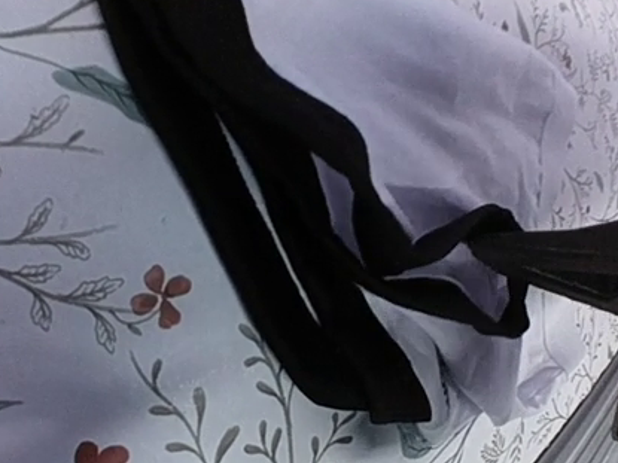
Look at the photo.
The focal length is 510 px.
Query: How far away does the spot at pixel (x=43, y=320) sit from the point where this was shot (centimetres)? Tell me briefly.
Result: About 9.7 cm.
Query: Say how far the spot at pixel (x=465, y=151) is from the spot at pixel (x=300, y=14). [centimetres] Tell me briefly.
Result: It's about 8.3 cm.
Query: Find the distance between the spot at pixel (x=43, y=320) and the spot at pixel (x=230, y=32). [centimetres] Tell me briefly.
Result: Roughly 7.5 cm.
